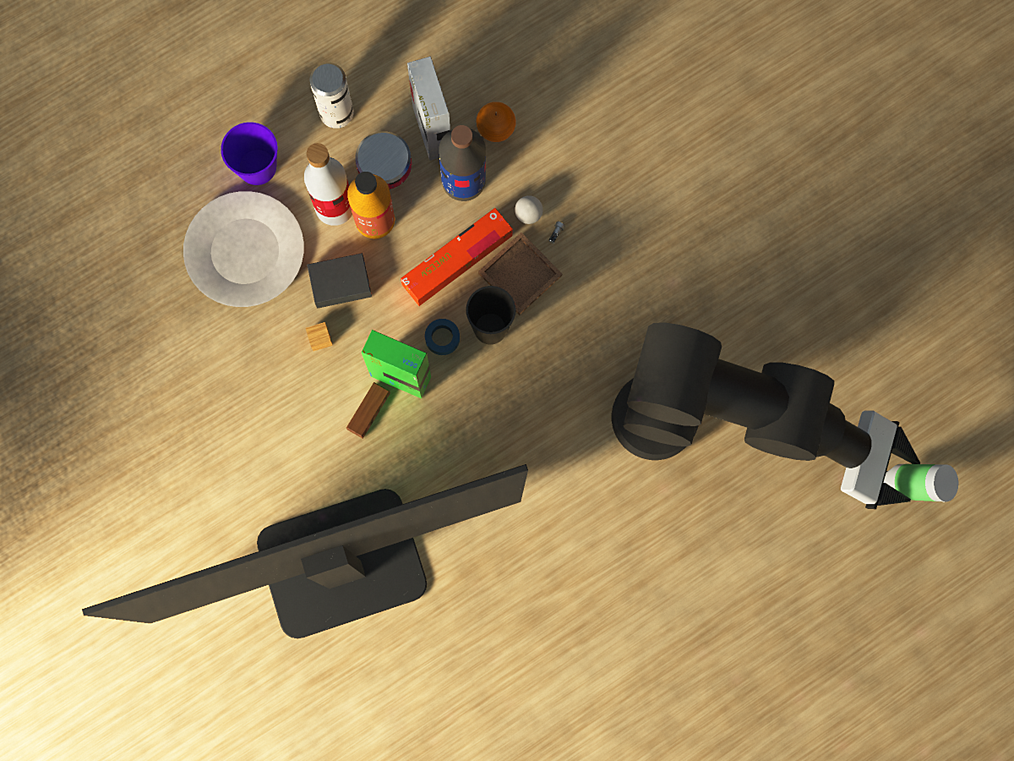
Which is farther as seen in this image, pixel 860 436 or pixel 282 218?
pixel 282 218

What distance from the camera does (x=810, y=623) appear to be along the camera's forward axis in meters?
2.044

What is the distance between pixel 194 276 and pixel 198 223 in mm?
83

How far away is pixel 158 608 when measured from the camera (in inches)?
70.97

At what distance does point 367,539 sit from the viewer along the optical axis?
181.4 cm

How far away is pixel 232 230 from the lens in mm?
2143

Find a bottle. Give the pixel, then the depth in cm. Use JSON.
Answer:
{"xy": [924, 481], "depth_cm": 195.7}

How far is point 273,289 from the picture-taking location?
2115 mm

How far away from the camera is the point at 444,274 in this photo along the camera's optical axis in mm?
2099

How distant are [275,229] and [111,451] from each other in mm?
412

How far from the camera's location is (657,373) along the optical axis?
1.756 m

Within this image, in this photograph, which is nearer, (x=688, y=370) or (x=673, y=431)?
(x=688, y=370)

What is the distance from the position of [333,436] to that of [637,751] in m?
0.636

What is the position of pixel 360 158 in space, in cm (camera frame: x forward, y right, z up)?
(213.7, -22.3, 33.8)

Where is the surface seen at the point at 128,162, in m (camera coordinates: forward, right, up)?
(2.166, -0.586, 0.336)

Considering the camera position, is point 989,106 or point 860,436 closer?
point 860,436

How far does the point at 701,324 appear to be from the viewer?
213.0 cm

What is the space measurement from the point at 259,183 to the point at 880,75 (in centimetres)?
98.8

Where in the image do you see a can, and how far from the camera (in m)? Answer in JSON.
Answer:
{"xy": [331, 95], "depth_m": 2.055}
